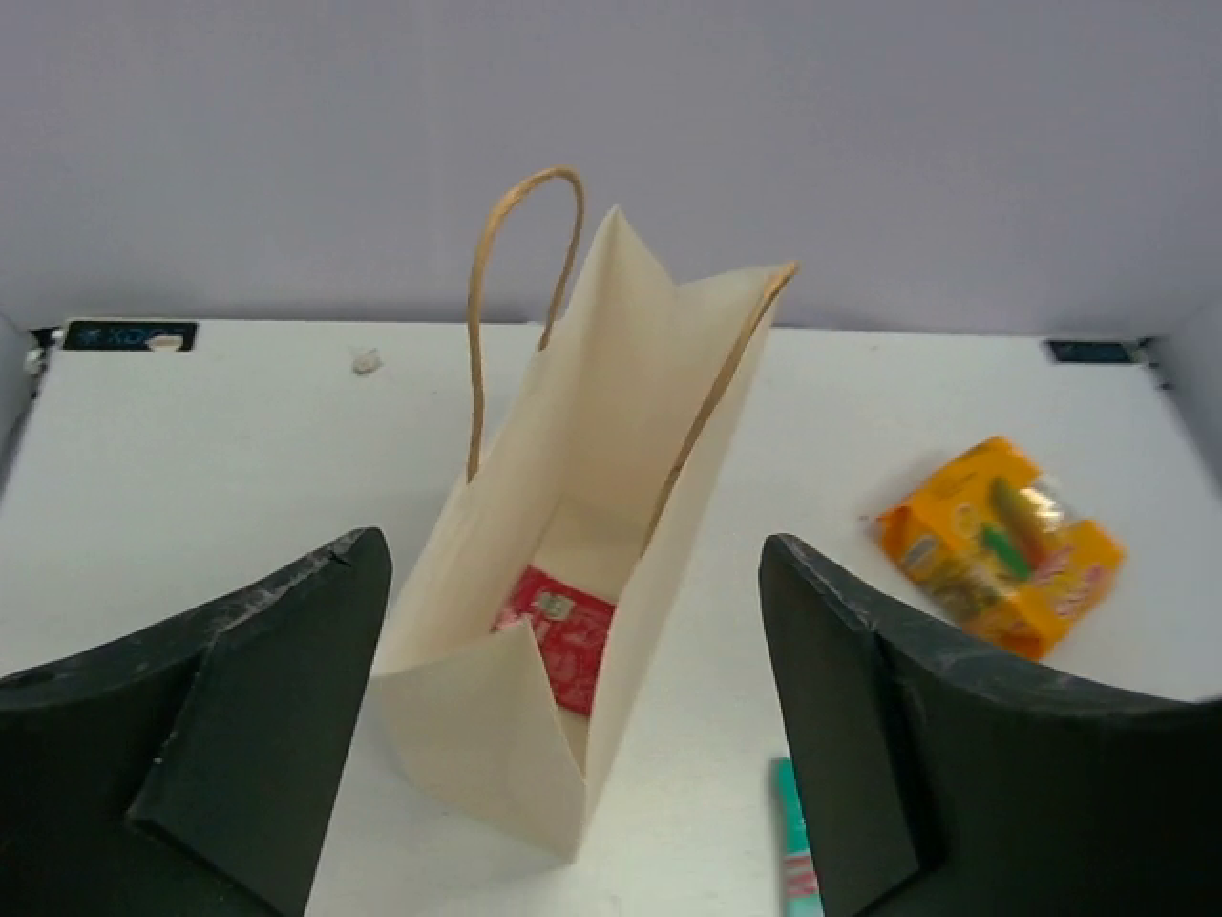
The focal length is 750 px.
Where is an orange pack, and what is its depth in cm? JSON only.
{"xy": [986, 535], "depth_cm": 60.8}
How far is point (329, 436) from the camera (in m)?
0.644
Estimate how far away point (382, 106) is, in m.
0.533
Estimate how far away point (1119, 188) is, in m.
0.655
